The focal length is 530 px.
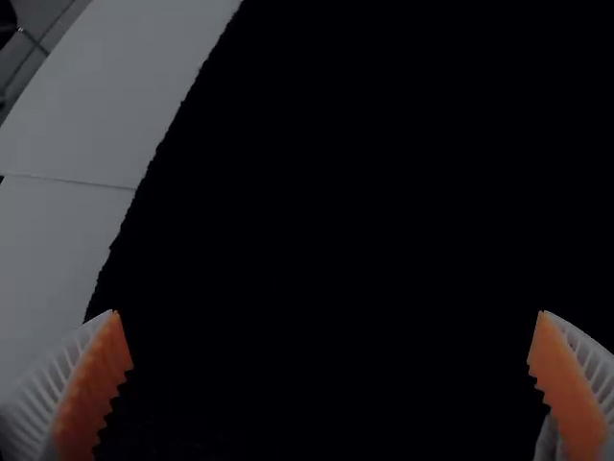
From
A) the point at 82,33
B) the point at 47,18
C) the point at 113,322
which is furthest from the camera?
the point at 47,18

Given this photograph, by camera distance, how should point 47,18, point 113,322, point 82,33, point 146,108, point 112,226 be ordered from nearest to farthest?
point 113,322 < point 112,226 < point 146,108 < point 82,33 < point 47,18

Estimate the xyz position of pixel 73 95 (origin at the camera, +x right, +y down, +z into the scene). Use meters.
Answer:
(-0.231, -0.127, 0.397)

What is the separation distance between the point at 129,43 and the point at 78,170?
150 millimetres

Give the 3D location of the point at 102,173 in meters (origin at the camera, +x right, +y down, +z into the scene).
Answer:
(-0.168, -0.048, 0.346)

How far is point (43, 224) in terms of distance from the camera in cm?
32.8

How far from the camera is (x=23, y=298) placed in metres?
0.30

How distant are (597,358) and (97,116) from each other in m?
0.39

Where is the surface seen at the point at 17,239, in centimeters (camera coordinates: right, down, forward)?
(-23.5, 0.0, 32.4)

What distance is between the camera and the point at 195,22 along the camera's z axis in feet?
1.41

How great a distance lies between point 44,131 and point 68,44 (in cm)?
12.9

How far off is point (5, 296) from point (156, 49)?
248mm

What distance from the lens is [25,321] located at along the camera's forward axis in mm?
291

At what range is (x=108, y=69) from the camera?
1.339ft

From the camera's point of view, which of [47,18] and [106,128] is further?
[47,18]

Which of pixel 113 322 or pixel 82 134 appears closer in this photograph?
pixel 113 322

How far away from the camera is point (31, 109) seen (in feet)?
1.30

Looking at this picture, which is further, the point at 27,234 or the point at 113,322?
the point at 27,234

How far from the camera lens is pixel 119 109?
14.87 inches

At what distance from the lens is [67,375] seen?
0.309 ft

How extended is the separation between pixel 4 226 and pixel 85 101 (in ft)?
0.43

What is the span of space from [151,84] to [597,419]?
0.40m

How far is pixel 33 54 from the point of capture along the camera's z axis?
66.67 inches
